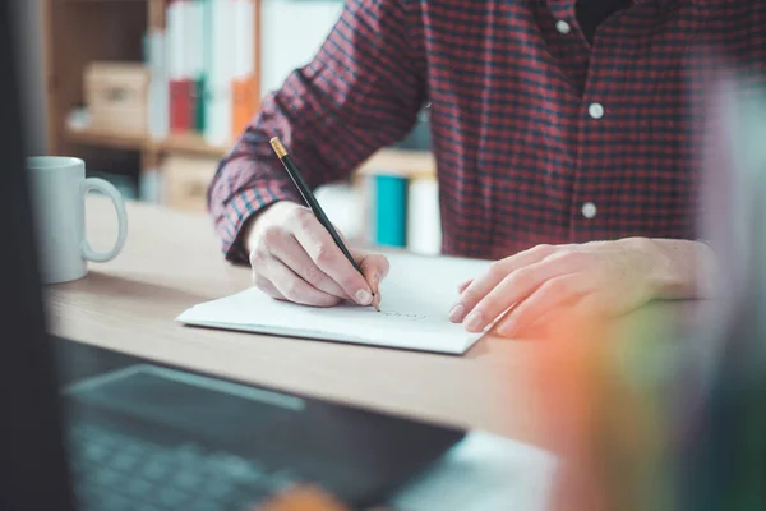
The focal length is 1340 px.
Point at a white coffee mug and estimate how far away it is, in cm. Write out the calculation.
Location: (68, 216)
Opposite edges: (58, 156), (77, 279)
Span in pixels = √((77 − 58)² + (279 − 156)²) = 124 px
True span ≈ 10.9 cm
Depth = focal length × true span / span in pixels = 1340 × 10.9 / 124 = 117.8 cm
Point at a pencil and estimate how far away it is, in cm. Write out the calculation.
Location: (314, 205)
Opposite edges: (272, 138), (379, 311)
Span in pixels = √((379 − 272)² + (311 − 138)²) = 203 px
True span ≈ 17.3 cm
Depth = focal length × true span / span in pixels = 1340 × 17.3 / 203 = 114.2 cm
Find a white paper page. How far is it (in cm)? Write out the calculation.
Location: (354, 323)
Opposite edges: (180, 321), (487, 267)
Span in pixels = √((487 − 180)² + (321 − 267)²) = 312 px
True span ≈ 25.5 cm
Depth = focal length × true span / span in pixels = 1340 × 25.5 / 312 = 109.5 cm
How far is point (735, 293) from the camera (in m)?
1.13
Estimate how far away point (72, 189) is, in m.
1.18
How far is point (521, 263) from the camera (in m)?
1.11
